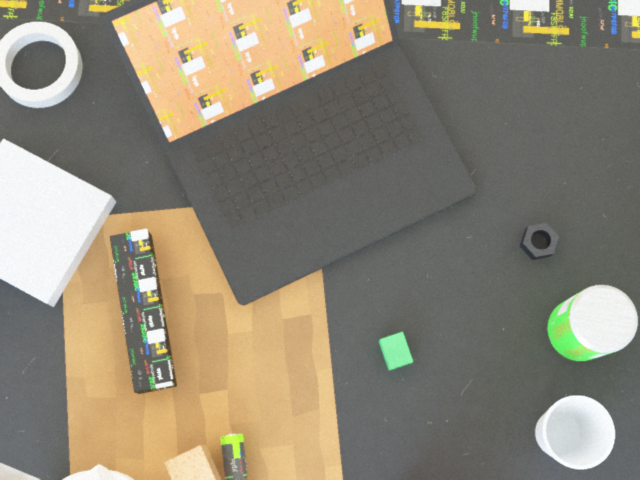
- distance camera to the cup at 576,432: 44.2 in.
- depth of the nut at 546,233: 45.7 in.
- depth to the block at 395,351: 44.3 in.
